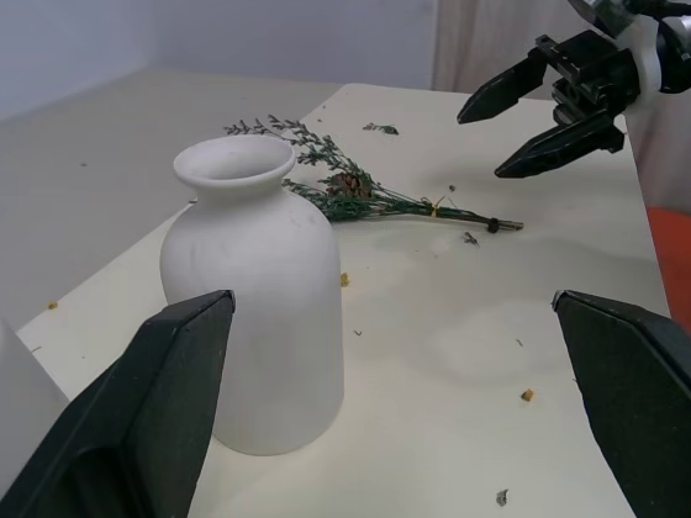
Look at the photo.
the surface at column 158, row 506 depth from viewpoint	66 millimetres.
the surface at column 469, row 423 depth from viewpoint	243 millimetres.
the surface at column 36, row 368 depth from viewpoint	119 millimetres.
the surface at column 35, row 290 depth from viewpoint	342 millimetres.
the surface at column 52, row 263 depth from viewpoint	371 millimetres.
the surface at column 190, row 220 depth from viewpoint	188 millimetres.
